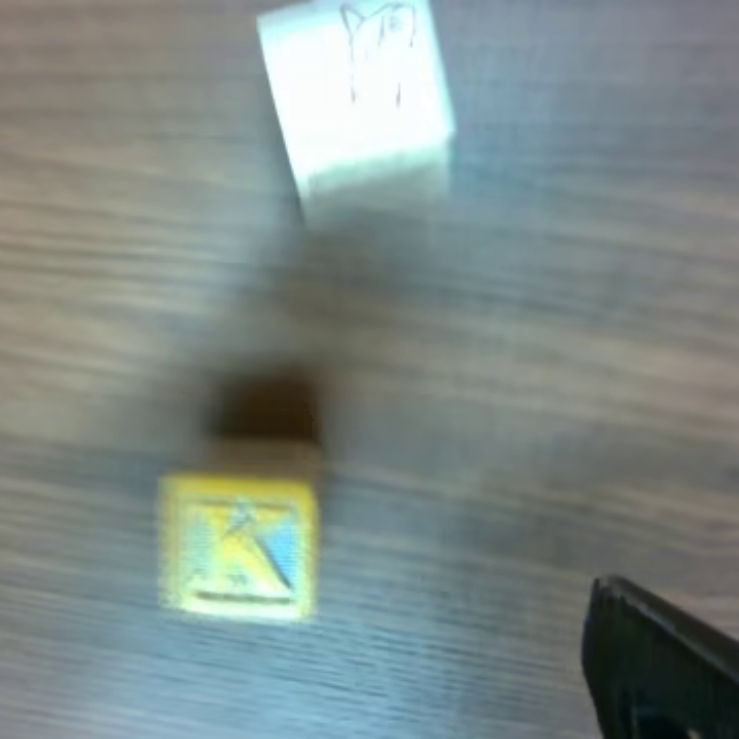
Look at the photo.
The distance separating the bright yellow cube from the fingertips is 0.04 metres.
